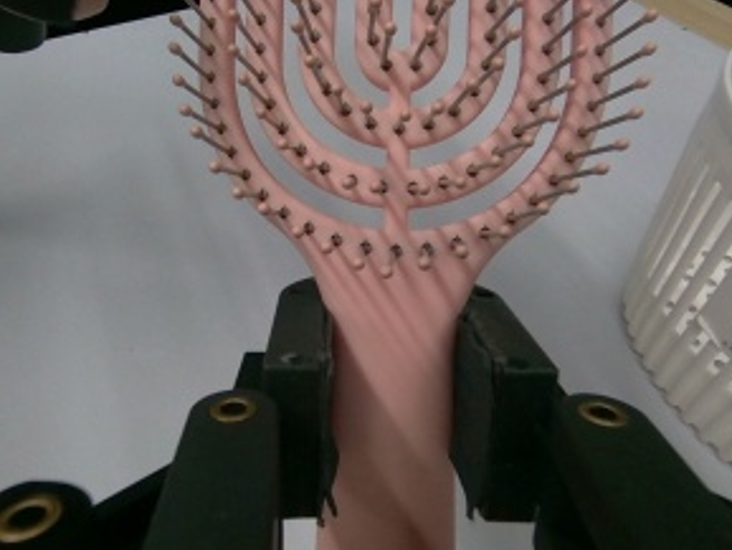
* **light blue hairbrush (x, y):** light blue hairbrush not visible
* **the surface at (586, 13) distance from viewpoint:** 78 mm
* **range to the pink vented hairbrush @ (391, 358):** 88 mm
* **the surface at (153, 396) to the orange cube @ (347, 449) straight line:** orange cube not found
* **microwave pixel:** microwave not found
